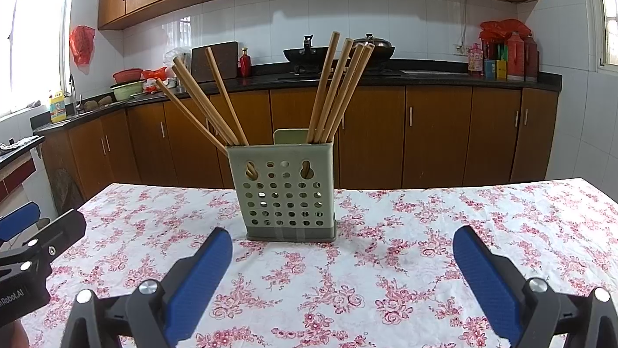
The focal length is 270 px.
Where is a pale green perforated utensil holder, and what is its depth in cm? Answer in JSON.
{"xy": [290, 201], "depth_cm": 33.7}
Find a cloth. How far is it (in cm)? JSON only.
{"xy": [365, 335], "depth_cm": 21.4}
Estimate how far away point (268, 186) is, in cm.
32.7
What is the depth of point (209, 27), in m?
1.807
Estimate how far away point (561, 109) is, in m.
1.408
